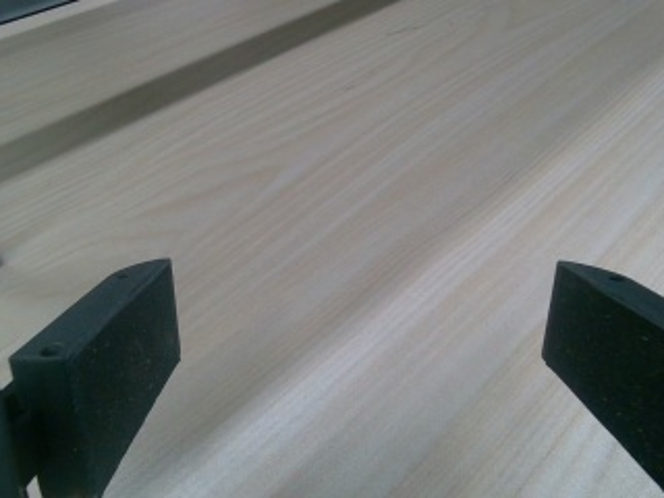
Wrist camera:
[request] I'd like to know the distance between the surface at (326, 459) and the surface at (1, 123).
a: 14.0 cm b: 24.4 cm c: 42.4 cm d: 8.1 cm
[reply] b
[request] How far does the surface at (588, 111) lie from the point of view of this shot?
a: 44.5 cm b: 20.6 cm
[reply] b
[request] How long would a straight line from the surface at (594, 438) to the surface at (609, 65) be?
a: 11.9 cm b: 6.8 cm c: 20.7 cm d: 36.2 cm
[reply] c
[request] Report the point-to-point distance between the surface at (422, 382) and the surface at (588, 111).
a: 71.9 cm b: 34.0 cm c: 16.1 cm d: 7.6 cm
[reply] c
